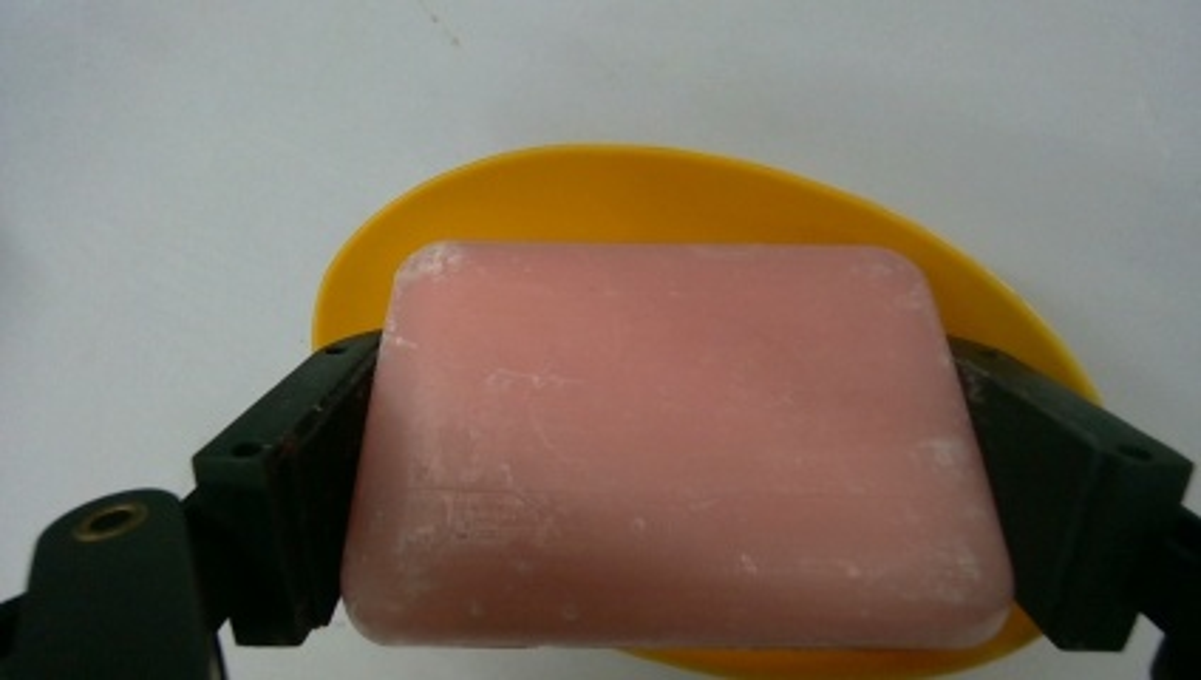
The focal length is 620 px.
- I'm trying to figure out if the yellow dish or the pink soap bar is closer to the camera. Which? Reply in plain English.
- The pink soap bar is nearer the lens.
- What's the pink soap bar's width? Reply in plain English.
- Close to 4.9 centimeters.
- How long is the pink soap bar in actual size? Reply in plain English.
- I'd put the pink soap bar at 7.3 centimeters.
- Length of the straight line joining the yellow dish at column 601, row 194 and the pink soap bar at column 672, row 468? Reply in plain English.
- ~6.0 centimeters
